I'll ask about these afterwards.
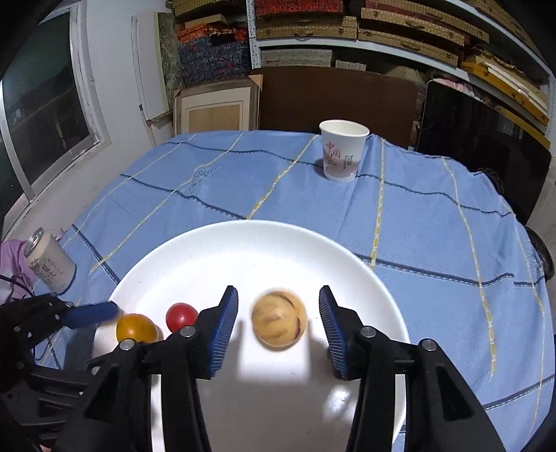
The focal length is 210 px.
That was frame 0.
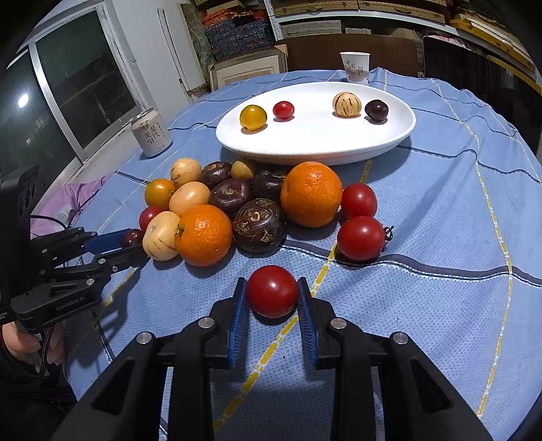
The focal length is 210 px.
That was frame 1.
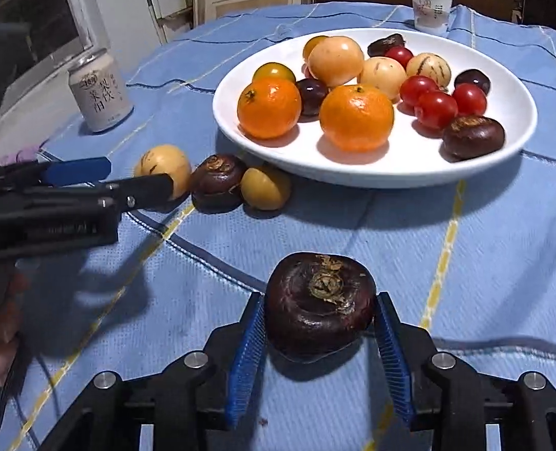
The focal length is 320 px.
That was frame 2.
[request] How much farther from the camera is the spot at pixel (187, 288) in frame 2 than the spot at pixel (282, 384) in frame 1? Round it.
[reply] 7 centimetres
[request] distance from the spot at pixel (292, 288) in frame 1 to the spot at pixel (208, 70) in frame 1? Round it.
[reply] approximately 177 centimetres
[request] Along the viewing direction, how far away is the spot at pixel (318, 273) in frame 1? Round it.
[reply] approximately 13 centimetres
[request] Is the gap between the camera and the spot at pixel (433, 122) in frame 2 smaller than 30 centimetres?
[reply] yes
